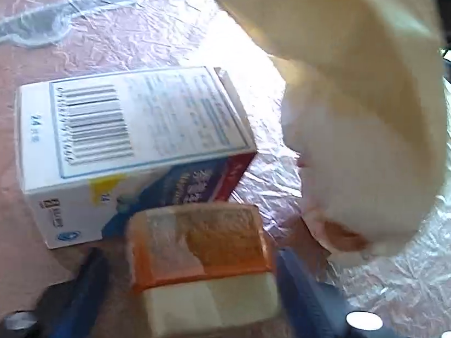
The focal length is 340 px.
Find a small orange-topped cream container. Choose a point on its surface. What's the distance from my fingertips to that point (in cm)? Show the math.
Where the fingertips would meet: at (189, 264), depth: about 13.1 cm
Small orange-topped cream container: at (200, 261), depth: about 9.7 cm
Forward = object depth - fingertip depth = 9.7 - 13.1 = -3.4 cm
Right of the fingertips: about 0.3 cm
Down from the fingertips: about -1.0 cm
Straight-line distance = sqrt(forward^2 + right^2 + down^2) = sqrt((-3.4)^2 + 0.3^2 + (-1.0)^2) = 3.6 cm
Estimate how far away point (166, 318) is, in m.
0.089
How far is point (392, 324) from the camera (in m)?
0.132
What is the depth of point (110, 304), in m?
0.115
